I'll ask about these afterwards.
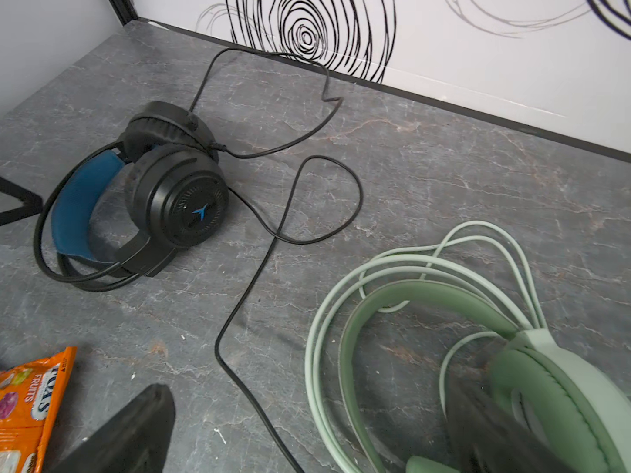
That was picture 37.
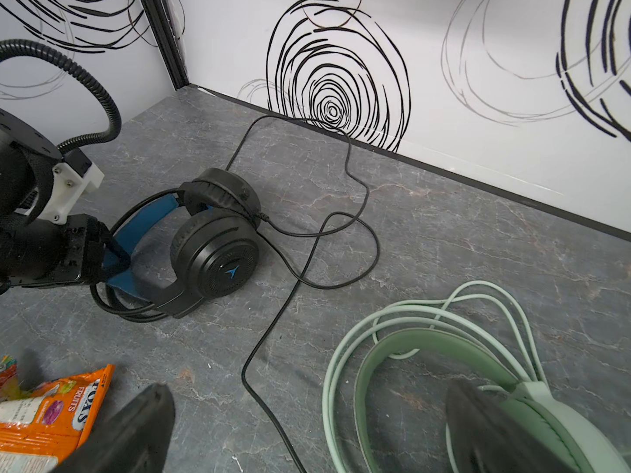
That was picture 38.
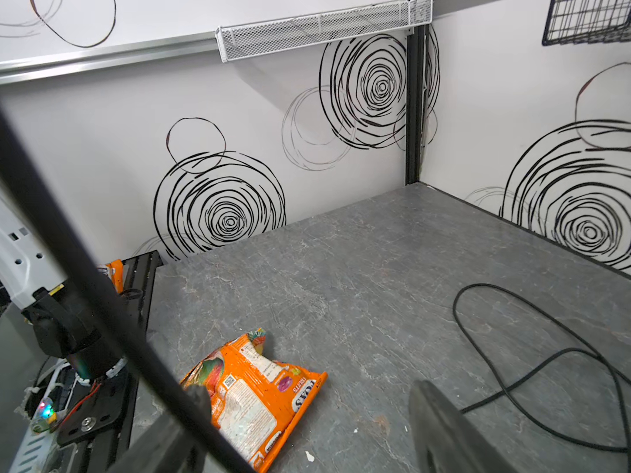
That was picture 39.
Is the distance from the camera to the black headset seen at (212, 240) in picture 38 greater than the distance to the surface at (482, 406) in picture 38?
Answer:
Yes.
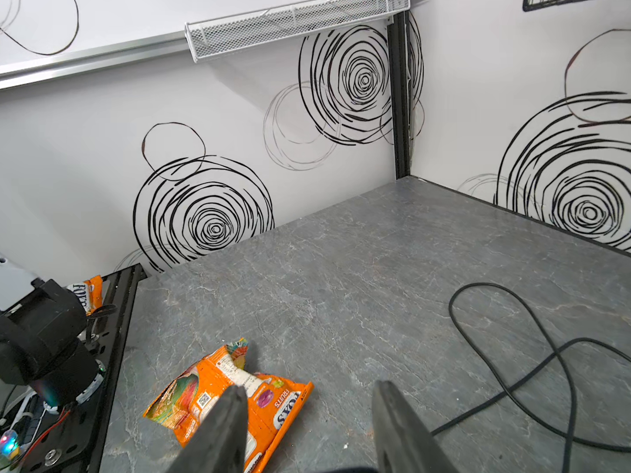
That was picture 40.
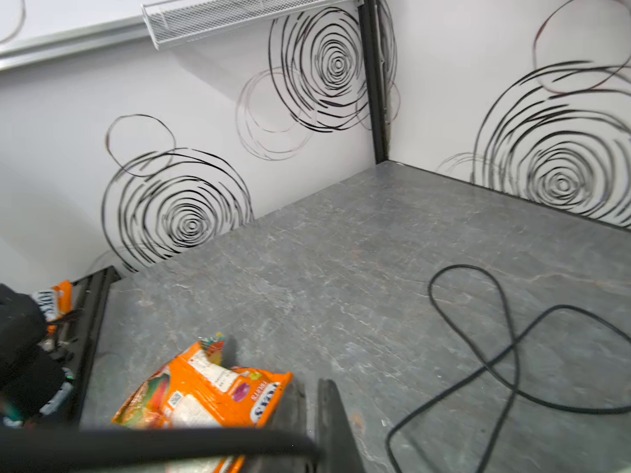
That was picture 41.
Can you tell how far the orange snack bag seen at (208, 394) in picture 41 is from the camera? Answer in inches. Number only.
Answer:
11.1
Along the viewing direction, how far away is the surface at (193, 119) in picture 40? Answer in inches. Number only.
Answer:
24.0
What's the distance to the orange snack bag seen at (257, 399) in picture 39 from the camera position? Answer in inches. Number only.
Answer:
12.6
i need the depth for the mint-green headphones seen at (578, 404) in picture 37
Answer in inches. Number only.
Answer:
6.8
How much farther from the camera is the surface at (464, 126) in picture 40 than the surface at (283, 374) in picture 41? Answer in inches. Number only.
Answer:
12.6
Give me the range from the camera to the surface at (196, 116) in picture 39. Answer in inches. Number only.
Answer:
24.4
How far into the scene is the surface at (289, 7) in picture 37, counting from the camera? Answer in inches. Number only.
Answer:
18.4
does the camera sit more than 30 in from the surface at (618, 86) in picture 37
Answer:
No.
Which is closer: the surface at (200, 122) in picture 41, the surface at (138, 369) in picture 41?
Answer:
surface at (138, 369) in picture 41
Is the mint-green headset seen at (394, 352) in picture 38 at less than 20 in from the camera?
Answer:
Yes.
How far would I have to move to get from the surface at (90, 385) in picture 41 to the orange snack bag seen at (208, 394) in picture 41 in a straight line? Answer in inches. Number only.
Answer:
8.8
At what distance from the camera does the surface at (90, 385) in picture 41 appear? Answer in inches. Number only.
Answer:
15.1
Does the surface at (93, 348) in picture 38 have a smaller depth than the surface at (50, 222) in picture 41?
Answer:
Yes.
